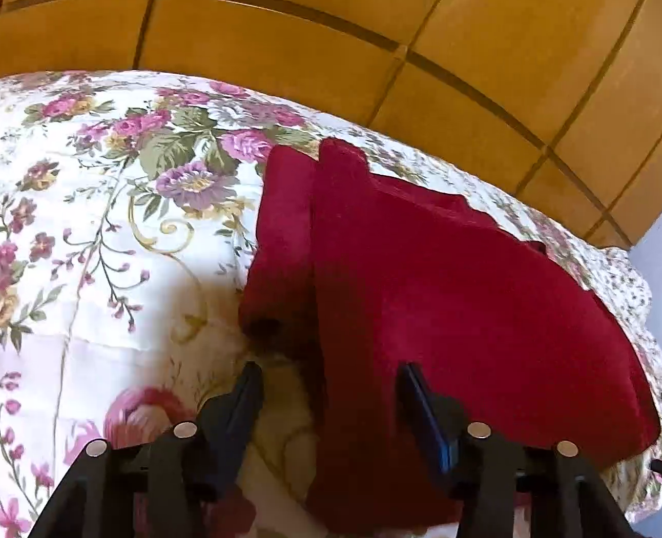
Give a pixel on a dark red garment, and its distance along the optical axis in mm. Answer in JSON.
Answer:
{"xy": [445, 308], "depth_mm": 164}

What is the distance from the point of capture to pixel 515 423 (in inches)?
5.18

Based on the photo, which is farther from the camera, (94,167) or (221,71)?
(221,71)

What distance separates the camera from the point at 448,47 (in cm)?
39.0

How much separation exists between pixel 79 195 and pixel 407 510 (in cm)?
23.0

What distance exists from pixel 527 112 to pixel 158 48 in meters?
0.649

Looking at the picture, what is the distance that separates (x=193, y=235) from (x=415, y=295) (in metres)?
0.123

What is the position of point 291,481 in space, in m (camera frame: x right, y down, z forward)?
(-0.014, 0.073, 0.091)

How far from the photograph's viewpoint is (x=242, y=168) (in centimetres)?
22.2

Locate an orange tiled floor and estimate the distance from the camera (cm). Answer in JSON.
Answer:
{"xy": [332, 26], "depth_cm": 36.4}

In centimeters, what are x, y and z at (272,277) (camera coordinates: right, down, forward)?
(-2.4, 0.4, 12.8)

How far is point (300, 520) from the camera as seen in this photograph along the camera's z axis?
0.082 m

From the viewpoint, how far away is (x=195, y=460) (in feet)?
0.205

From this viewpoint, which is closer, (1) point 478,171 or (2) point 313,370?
(2) point 313,370

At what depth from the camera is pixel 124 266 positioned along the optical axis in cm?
12.8

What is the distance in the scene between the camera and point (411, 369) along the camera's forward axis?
0.102 metres

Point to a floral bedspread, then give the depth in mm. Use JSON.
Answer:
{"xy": [76, 206], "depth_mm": 137}

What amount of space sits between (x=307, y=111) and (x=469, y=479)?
0.439m

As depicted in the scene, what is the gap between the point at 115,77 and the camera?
280 mm

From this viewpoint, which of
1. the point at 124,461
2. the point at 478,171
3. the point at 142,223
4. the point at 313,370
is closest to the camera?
the point at 124,461
